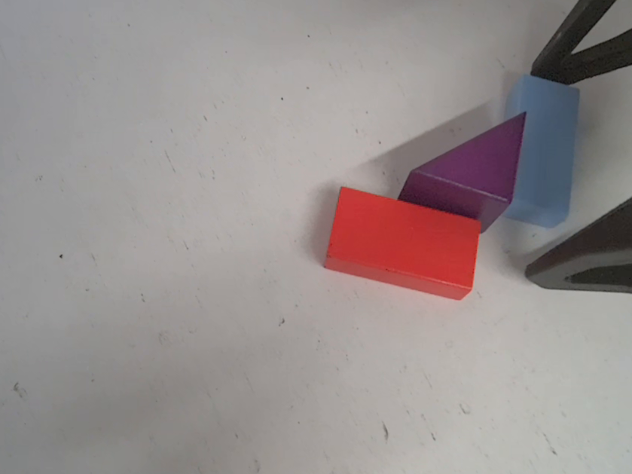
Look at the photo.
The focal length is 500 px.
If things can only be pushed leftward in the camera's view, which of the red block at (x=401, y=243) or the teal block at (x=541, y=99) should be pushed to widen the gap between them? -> The red block
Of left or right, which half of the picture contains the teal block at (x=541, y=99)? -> Right
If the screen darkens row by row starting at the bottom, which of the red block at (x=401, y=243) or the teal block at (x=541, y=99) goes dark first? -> The red block
